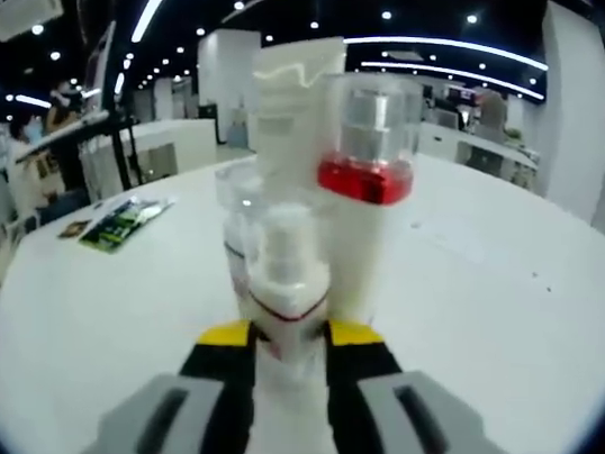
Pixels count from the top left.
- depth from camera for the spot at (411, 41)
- Close to 327.2 cm.
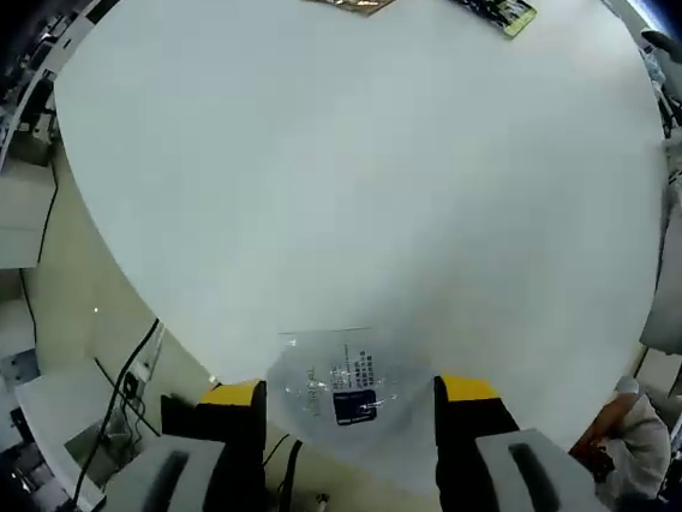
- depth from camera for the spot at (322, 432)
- Close to 12.4 cm.
